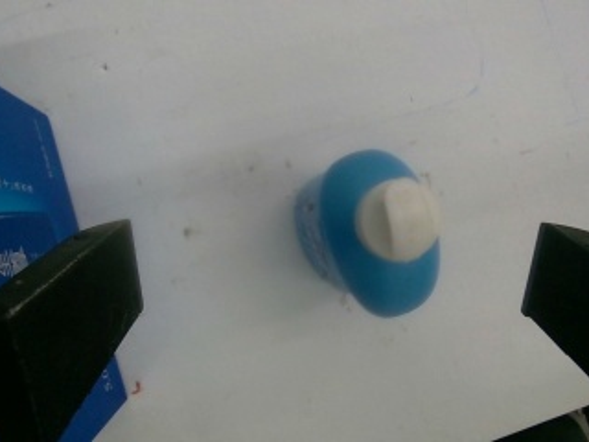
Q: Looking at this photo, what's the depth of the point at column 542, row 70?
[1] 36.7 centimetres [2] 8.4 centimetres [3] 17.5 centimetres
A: 1
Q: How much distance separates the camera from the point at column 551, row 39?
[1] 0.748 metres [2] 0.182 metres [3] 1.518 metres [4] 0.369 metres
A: 4
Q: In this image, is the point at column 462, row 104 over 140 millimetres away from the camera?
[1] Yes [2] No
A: 1
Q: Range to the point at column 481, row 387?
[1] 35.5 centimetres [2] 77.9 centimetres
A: 1
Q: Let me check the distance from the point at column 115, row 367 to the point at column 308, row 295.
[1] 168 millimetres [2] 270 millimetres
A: 1
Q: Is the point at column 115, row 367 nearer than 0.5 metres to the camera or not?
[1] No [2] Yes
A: 2
